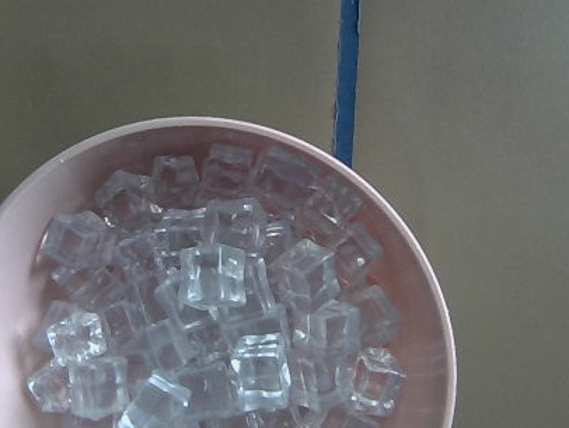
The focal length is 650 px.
the ice at (261, 373) depth: 11.0 inches.
camera-to-point at (21, 195) distance: 10.0 inches.
the point at (154, 228) camera depth: 12.0 inches.
est. distance the point at (21, 195) to the ice at (261, 373): 4.8 inches.
the point at (339, 331) camera range: 11.4 inches.
the point at (244, 330) depth from viewpoint: 11.5 inches.
